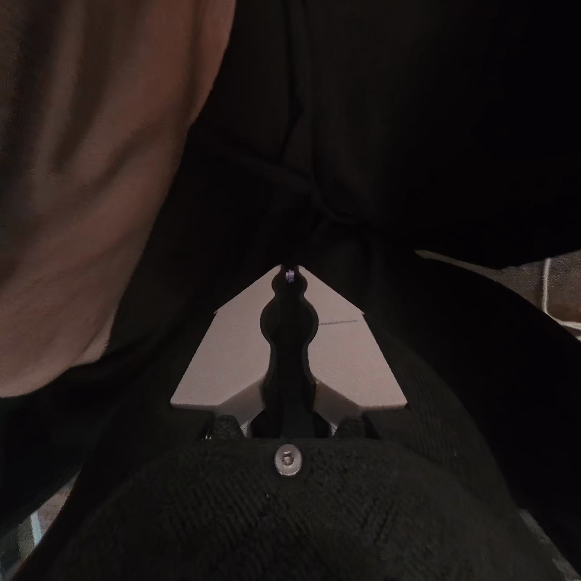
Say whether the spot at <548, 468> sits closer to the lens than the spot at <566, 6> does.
No.
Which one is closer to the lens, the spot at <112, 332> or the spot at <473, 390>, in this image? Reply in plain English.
Of the spot at <112, 332> and the spot at <473, 390>, the camera is closer to the spot at <112, 332>.
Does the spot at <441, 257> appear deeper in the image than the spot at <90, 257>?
Yes.
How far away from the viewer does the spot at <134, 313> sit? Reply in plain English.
The depth of the spot at <134, 313> is 129 millimeters.
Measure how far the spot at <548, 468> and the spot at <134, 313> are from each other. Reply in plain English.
The 3D distance between the spot at <548, 468> and the spot at <134, 313> comes to 247 millimeters.
